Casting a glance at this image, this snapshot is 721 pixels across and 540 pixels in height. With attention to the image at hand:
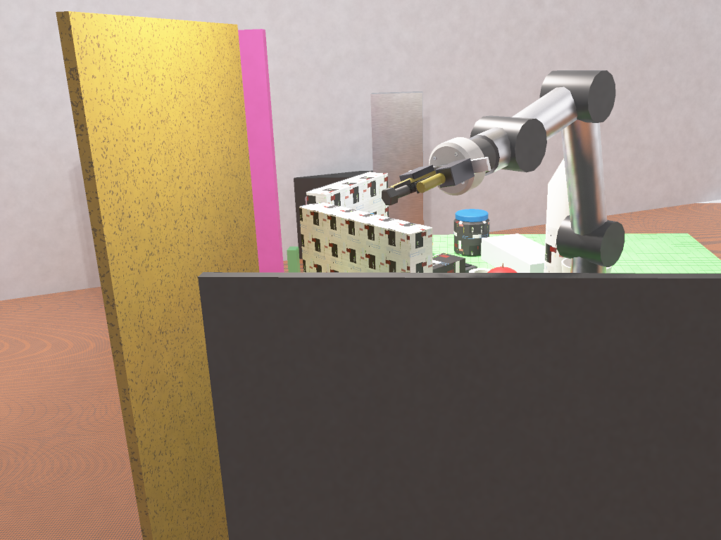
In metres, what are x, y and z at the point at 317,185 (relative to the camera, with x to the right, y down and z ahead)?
(-0.279, -0.542, 4.447)

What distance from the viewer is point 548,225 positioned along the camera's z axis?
1.334 meters

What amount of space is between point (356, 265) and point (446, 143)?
1.345 ft

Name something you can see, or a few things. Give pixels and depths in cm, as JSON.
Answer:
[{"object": "bolt", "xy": [397, 193], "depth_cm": 80.5}]

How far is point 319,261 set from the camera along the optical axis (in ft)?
4.340

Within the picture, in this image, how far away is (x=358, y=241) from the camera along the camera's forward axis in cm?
121.7

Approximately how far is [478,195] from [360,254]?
387.0 centimetres

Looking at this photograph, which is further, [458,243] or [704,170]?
[704,170]

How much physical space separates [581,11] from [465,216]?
382.6 cm

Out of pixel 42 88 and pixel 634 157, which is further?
pixel 634 157

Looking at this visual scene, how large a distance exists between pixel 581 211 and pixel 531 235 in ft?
2.559

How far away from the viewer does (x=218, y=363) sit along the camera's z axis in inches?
37.69

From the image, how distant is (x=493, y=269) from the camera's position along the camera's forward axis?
4.464 feet

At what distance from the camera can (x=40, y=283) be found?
4.105 m

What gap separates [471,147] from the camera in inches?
34.22

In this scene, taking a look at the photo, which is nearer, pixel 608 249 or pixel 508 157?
pixel 508 157

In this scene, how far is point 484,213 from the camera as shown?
1.673m

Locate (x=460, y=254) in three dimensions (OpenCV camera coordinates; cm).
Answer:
(24.4, -3.9, 169.1)
